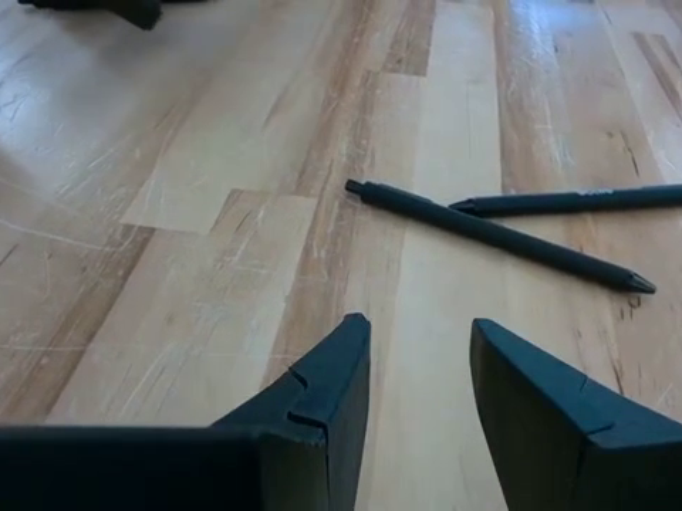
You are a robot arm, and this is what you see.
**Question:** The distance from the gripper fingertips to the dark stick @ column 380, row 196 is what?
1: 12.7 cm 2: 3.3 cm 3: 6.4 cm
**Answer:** 1

